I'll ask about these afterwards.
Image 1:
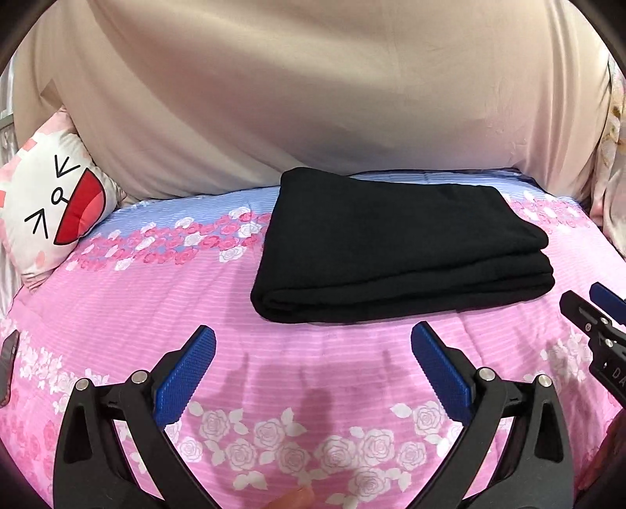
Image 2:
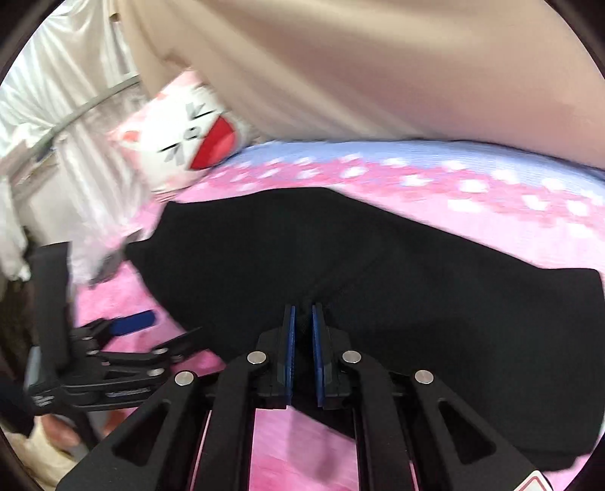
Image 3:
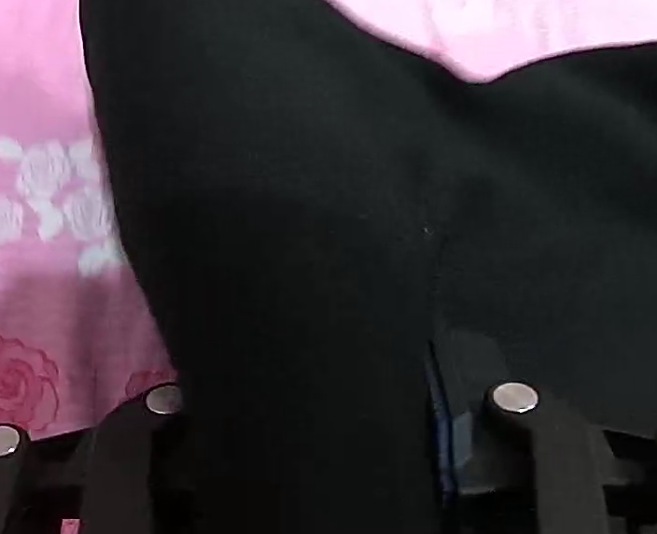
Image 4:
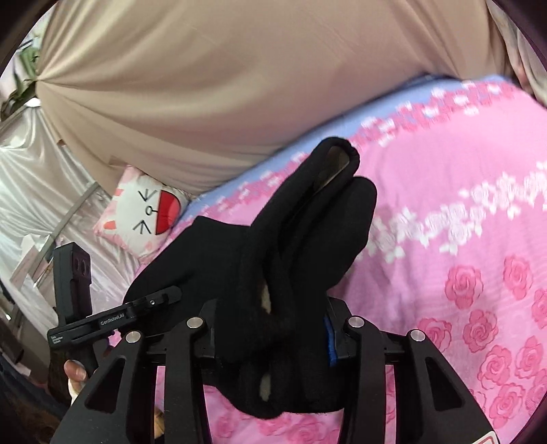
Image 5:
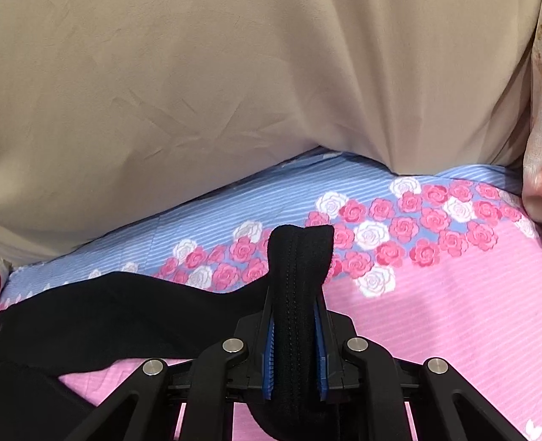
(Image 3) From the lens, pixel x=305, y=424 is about 8.0 cm away.
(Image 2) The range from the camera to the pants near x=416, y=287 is 15.3 cm.
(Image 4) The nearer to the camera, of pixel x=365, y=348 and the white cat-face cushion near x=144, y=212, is pixel x=365, y=348.
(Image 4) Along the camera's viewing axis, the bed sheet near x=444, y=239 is 15.7 cm out.
